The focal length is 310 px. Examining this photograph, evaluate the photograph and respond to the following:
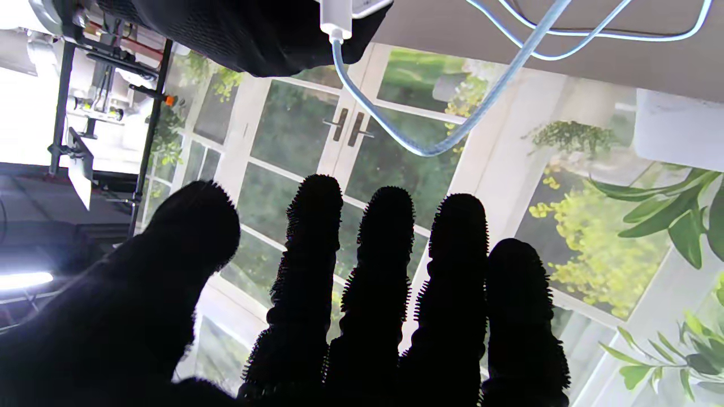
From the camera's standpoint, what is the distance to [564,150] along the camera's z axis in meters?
0.437

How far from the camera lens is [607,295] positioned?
1.375ft

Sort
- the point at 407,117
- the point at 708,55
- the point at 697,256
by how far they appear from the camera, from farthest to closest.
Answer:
the point at 407,117, the point at 697,256, the point at 708,55

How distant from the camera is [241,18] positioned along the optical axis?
132 mm

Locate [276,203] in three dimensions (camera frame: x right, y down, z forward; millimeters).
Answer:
(-192, -31, 767)

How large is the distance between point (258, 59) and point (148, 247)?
0.373 feet

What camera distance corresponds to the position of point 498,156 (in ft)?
1.603

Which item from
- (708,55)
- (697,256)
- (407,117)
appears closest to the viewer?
(708,55)

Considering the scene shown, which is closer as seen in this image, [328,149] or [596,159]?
[596,159]

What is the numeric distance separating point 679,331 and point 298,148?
69.9 centimetres

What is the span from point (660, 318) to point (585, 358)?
108 millimetres

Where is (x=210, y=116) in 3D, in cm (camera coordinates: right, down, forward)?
(-41.7, -29.0, 89.9)

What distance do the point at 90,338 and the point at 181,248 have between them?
2.2 cm

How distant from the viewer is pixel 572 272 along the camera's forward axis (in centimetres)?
44.1

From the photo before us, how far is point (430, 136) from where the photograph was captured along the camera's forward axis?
0.543 metres

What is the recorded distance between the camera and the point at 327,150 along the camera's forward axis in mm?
669

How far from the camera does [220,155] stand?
88.3 centimetres

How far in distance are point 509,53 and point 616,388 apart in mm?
488

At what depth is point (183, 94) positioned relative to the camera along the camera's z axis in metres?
0.977

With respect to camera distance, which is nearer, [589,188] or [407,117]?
[589,188]

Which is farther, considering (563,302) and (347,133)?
(347,133)

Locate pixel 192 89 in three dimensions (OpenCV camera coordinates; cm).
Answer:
(-50.0, -39.0, 95.2)

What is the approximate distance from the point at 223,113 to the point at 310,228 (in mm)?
894
